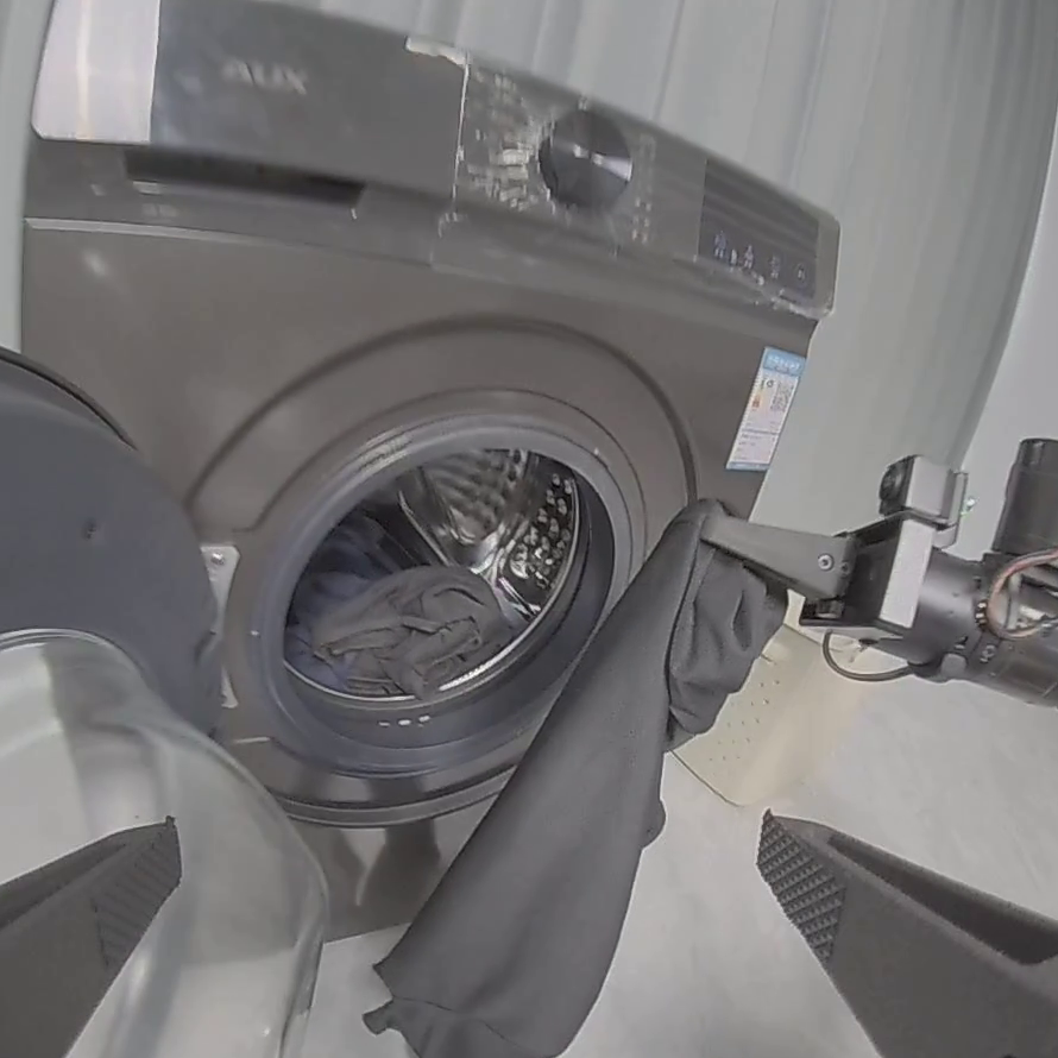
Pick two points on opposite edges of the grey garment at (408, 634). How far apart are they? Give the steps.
Real size ≈ 12.8 cm
Endpoints: (378, 580), (438, 687)
Size in pixels = √((438 - 378)² + (687 - 580)²) = 123 px
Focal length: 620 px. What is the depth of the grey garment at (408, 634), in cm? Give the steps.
Depth = focal length × real size / size in pixels = 620 × 12.8 / 123 = 64.5 cm
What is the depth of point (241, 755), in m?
0.451
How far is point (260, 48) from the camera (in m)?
0.251
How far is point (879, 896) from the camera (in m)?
0.064
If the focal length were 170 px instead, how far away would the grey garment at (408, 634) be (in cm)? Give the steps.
Depth = focal length × real size / size in pixels = 170 × 12.8 / 123 = 17.7 cm
